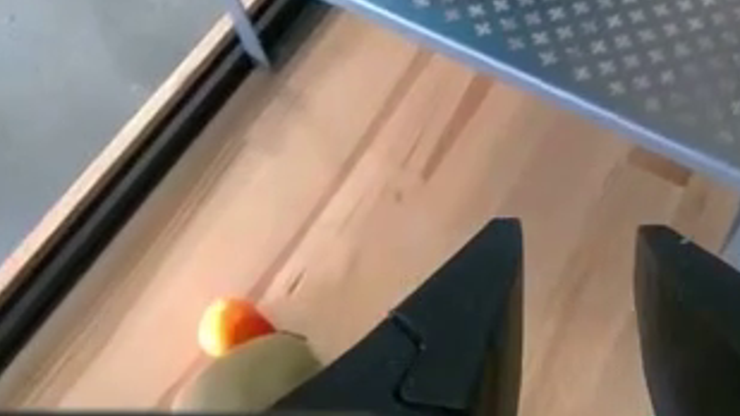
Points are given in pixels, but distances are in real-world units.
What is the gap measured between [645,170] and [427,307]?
1.290 ft

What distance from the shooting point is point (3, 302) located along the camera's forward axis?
1.491ft

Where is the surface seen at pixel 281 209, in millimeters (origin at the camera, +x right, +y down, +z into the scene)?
(-49, 0, 468)

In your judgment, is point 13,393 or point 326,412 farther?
point 13,393

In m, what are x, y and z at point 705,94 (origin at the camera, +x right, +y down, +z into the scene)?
(0.139, -0.047, 0.303)

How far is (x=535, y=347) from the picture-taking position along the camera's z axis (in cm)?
41.0

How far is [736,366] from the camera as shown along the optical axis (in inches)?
2.60

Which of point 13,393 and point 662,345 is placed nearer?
point 662,345

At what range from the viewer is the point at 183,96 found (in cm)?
49.6

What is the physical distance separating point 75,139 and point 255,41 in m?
1.202

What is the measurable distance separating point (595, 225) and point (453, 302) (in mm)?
370

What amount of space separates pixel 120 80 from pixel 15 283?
1.243m

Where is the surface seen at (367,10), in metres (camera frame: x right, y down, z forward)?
(-0.001, -0.090, 0.354)

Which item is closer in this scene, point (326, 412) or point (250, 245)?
point (326, 412)

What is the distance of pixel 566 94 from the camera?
31.5cm

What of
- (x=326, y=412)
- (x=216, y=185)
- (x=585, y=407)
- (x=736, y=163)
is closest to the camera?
(x=326, y=412)

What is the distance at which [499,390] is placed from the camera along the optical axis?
7.3 centimetres

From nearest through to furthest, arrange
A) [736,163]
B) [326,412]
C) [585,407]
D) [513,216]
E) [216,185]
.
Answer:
[326,412] < [736,163] < [585,407] < [513,216] < [216,185]

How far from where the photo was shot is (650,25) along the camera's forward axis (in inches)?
12.63

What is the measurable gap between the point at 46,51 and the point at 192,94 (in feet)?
4.358

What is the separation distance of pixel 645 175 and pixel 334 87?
0.201 m

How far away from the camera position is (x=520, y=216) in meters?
0.441

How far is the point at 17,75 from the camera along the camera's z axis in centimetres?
166.6
